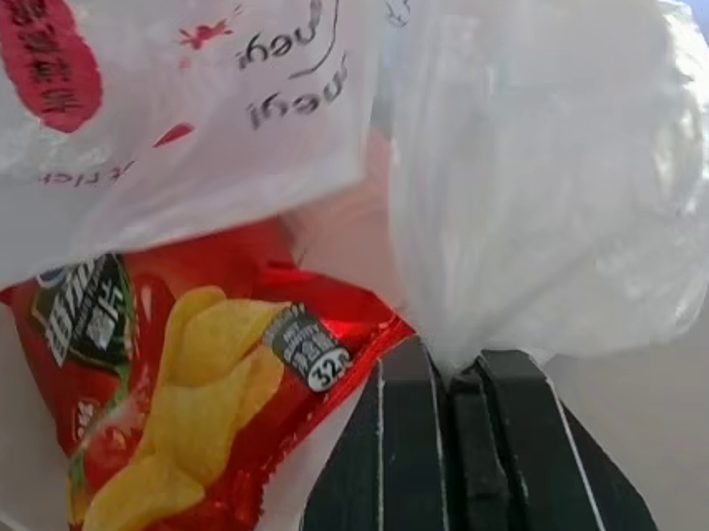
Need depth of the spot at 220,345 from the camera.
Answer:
Roughly 7.0 in from the viewpoint.
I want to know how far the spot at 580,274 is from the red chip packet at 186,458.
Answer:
Straight line: 5.0 in.
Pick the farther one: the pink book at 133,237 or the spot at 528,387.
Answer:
I can't find the pink book in this picture.
